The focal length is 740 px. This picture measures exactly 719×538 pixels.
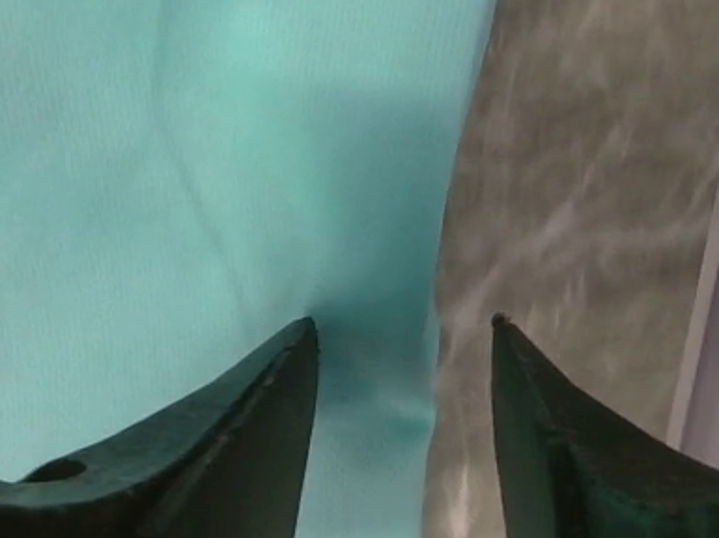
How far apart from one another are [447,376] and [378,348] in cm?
2.7

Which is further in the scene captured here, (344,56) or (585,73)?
(585,73)

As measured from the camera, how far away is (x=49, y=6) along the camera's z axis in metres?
0.121

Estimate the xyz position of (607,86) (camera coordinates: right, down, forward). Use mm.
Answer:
(53, -39, 151)

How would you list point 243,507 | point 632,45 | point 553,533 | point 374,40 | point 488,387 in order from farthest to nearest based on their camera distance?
point 488,387
point 632,45
point 374,40
point 243,507
point 553,533

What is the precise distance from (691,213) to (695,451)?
75mm

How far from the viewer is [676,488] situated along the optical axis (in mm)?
66

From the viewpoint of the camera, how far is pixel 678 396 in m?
0.191

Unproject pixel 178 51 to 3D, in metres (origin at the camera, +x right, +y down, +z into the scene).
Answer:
(-0.031, -0.037, 0.127)

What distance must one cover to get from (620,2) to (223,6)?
79 mm

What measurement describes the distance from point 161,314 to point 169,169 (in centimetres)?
3.1

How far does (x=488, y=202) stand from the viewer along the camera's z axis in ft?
0.523

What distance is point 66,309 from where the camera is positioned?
0.145 meters

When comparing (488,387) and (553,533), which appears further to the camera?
(488,387)

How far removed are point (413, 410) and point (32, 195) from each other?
0.295 feet

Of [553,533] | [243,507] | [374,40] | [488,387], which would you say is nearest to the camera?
[553,533]

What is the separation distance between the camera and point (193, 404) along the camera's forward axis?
10.2cm

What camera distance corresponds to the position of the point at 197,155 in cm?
13.7

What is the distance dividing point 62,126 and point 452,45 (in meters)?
0.070

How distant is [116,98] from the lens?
13.0 cm

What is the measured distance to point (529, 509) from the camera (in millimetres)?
95

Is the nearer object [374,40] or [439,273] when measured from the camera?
[374,40]

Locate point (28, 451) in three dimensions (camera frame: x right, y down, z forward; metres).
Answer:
(-0.067, 0.037, 0.157)
